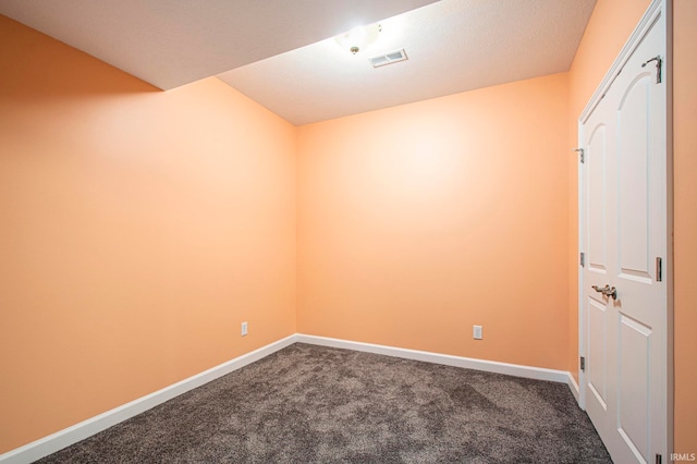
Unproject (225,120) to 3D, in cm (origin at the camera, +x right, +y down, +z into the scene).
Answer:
(-118, -108, 287)

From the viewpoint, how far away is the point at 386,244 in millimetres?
3350

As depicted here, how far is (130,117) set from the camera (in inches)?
83.4

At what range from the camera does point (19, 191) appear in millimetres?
1634

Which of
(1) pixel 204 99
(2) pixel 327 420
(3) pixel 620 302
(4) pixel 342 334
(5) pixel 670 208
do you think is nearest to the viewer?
(5) pixel 670 208

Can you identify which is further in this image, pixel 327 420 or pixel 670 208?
pixel 327 420

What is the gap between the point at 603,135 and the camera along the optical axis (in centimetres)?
179

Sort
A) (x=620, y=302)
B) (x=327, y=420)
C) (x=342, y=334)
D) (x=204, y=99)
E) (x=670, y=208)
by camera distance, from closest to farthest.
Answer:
(x=670, y=208), (x=620, y=302), (x=327, y=420), (x=204, y=99), (x=342, y=334)

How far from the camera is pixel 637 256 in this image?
4.49ft

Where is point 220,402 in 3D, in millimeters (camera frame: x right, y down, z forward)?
(-981, 1307, 2279)

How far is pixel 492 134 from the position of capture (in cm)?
287

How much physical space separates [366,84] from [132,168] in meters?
2.10

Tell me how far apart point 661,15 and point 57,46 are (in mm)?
3017

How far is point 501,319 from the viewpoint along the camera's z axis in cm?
282

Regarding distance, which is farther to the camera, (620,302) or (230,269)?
(230,269)

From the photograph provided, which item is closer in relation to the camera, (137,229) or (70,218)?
(70,218)

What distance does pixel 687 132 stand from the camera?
102 cm

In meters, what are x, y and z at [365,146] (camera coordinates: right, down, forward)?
(0.20, -1.00, 3.49)

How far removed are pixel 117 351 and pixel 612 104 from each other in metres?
3.42

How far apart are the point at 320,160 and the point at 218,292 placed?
1961mm

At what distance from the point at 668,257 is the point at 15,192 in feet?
10.1

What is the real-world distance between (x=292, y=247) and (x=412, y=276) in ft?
5.10

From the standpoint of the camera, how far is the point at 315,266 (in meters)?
3.76
